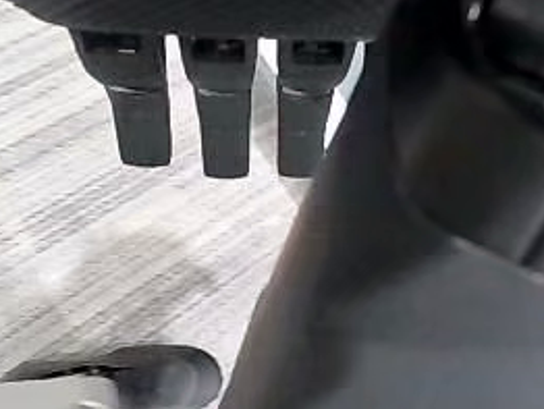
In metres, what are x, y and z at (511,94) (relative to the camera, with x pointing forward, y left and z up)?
(0.053, -0.020, 0.009)

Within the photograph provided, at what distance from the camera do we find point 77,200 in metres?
0.573

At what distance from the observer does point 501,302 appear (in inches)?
2.40

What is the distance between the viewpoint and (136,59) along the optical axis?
12.0 cm

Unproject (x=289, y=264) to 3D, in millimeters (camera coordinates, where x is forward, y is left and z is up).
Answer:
(74, -2, -7)

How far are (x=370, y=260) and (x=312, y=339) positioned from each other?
14mm

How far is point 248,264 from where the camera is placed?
598 mm

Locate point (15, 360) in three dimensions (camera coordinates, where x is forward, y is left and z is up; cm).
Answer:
(52.6, 21.6, -13.2)

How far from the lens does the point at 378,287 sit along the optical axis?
0.064 meters

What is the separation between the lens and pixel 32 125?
0.581 m

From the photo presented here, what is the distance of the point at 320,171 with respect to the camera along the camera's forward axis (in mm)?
71

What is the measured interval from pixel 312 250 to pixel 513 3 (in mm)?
32

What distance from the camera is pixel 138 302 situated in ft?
1.845

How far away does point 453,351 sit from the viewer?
6.5 cm
